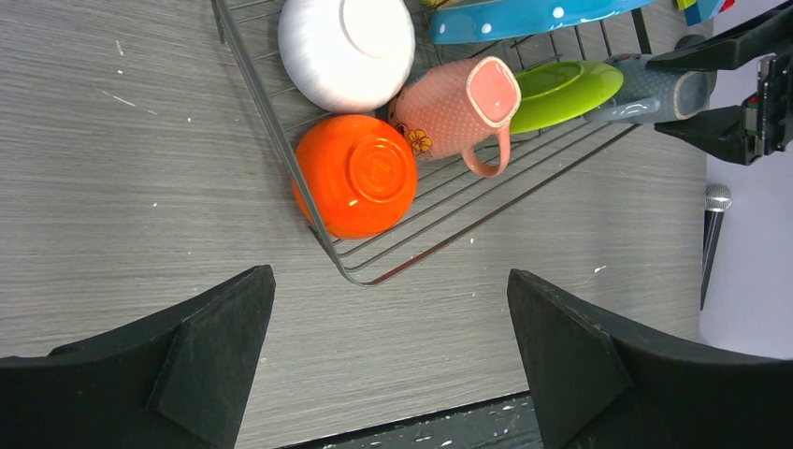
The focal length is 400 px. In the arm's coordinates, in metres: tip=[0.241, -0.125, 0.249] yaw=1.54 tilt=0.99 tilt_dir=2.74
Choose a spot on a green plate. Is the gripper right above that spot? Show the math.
Green plate: pixel (566, 88)
Going straight down, the gripper lands at: (264, 251)
Offset right in the picture ≈ 0.242 m
Offset up in the picture ≈ 0.149 m
Picture right, in the arm's axes = (cos(yaw), sin(yaw)) = (cos(1.54), sin(1.54)) = (0.031, 1.000)
Picture up, in the arm's axes = (-sin(yaw), cos(yaw)) = (-1.000, 0.031)
Move = offset right × picture right + offset up × picture up = 0.242 × (0.031, 1.000) + 0.149 × (-1.000, 0.031) = (-0.141, 0.247) m
Goal = tip + move = (0.241, -0.125) + (-0.141, 0.247) = (0.100, 0.122) m
Distance to move = √((-0.141)² + 0.247²) = 0.284 m
Lined up (within 0.02 m)? 0.284 ≥ 0.02, so no
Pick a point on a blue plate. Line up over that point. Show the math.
Blue plate: pixel (469, 21)
Going straight down, the gripper lands at: (264, 251)
Offset right in the picture ≈ 0.129 m
Offset up in the picture ≈ 0.181 m
Picture right, in the arm's axes = (cos(yaw), sin(yaw)) = (cos(1.54), sin(1.54)) = (0.031, 1.000)
Picture up, in the arm's axes = (-sin(yaw), cos(yaw)) = (-1.000, 0.031)
Move = offset right × picture right + offset up × picture up = 0.129 × (0.031, 1.000) + 0.181 × (-1.000, 0.031) = (-0.177, 0.135) m
Goal = tip + move = (0.241, -0.125) + (-0.177, 0.135) = (0.064, 0.010) m
Distance to move = √((-0.177)² + 0.135²) = 0.223 m
Lined up already (within 0.02 m)? 0.223 ≥ 0.02, so no
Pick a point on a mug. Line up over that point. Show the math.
Mug: pixel (455, 107)
Going straight down, the gripper lands at: (264, 251)
Offset right in the picture ≈ 0.119 m
Offset up in the picture ≈ 0.113 m
Picture right, in the arm's axes = (cos(yaw), sin(yaw)) = (cos(1.54), sin(1.54)) = (0.031, 1.000)
Picture up, in the arm's axes = (-sin(yaw), cos(yaw)) = (-1.000, 0.031)
Move = offset right × picture right + offset up × picture up = 0.119 × (0.031, 1.000) + 0.113 × (-1.000, 0.031) = (-0.109, 0.123) m
Goal = tip + move = (0.241, -0.125) + (-0.109, 0.123) = (0.132, -0.002) m
Distance to move = √((-0.109)² + 0.123²) = 0.164 m
Lined up already (within 0.02 m)? 0.164 ≥ 0.02, so no
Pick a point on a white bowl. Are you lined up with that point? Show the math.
White bowl: pixel (345, 37)
Going straight down, the gripper lands at: (264, 251)
Offset right in the picture ≈ 0.038 m
Offset up in the picture ≈ 0.159 m
Picture right, in the arm's axes = (cos(yaw), sin(yaw)) = (cos(1.54), sin(1.54)) = (0.031, 1.000)
Picture up, in the arm's axes = (-sin(yaw), cos(yaw)) = (-1.000, 0.031)
Move = offset right × picture right + offset up × picture up = 0.038 × (0.031, 1.000) + 0.159 × (-1.000, 0.031) = (-0.158, 0.043) m
Goal = tip + move = (0.241, -0.125) + (-0.158, 0.043) = (0.083, -0.082) m
Distance to move = √((-0.158)² + 0.043²) = 0.164 m
Lined up (within 0.02 m)? 0.164 ≥ 0.02, so no
